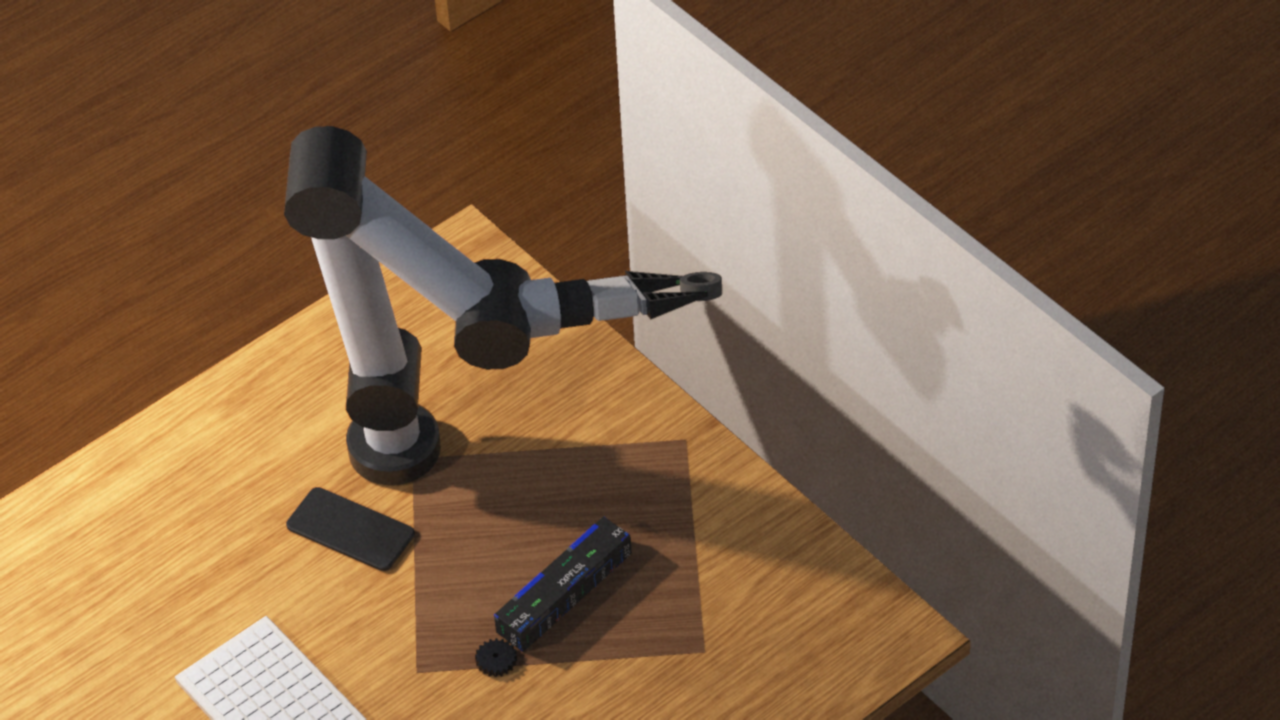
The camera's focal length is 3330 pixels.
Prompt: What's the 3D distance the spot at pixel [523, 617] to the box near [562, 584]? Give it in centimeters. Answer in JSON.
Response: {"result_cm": 6}

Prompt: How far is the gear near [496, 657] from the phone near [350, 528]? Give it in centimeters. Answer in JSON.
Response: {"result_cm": 26}

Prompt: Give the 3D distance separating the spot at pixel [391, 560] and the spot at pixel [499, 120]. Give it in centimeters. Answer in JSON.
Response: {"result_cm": 160}

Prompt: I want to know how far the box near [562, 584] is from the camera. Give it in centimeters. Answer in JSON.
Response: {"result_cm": 384}

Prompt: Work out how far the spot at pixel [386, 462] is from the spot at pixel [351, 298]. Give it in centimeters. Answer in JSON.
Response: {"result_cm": 28}

